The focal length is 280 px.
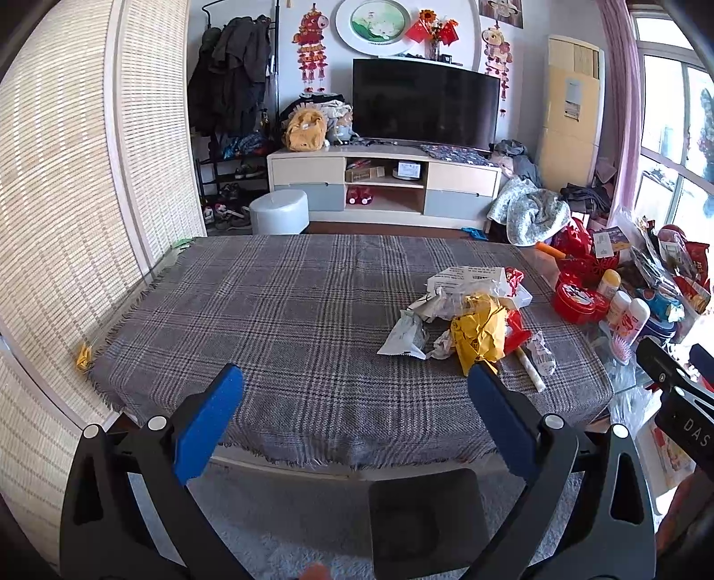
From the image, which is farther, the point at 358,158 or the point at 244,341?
the point at 358,158

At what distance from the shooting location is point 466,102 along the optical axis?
1.509 metres

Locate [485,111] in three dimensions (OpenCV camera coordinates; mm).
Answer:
(922, -1267, 1530)

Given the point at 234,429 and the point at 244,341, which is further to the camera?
the point at 244,341

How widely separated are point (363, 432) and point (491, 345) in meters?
0.201

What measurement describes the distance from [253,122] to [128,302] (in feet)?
5.283

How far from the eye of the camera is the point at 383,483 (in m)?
0.362

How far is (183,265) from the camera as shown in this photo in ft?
1.944

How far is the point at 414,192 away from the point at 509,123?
3.365 feet

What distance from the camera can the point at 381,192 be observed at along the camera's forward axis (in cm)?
190.3

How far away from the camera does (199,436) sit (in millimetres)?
69

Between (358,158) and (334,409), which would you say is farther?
(358,158)

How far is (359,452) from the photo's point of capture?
1.060 feet

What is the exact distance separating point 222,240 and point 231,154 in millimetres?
1433

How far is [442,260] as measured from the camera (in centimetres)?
62.1

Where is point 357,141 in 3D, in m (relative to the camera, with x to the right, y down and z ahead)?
(0.001, -1.015, 1.722)

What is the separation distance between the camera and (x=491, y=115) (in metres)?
1.541

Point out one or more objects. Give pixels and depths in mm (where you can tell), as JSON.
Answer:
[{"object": "grey plaid tablecloth", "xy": [285, 312], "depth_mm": 467}, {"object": "white torn carton", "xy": [472, 278], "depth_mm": 402}, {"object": "grey-white wrapper", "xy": [404, 338], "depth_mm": 412}, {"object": "reed blind", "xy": [67, 200]}, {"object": "crumpled white wad", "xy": [544, 352], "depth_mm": 362}]
